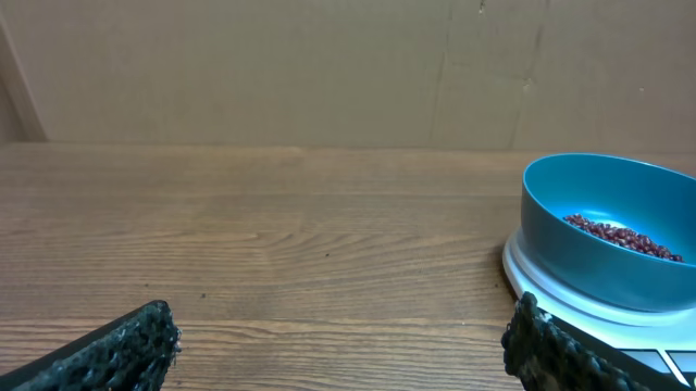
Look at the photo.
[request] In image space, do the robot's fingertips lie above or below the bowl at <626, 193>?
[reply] below
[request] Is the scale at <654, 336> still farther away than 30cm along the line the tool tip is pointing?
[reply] nope
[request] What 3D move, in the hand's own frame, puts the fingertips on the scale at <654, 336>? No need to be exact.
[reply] 23cm right, 14cm down, 12cm forward
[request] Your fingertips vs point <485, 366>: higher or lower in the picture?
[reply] higher
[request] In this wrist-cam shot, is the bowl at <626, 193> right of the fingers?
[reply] yep
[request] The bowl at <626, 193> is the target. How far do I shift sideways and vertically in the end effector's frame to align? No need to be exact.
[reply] 28cm right, 8cm down
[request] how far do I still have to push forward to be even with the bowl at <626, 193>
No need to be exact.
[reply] 24cm
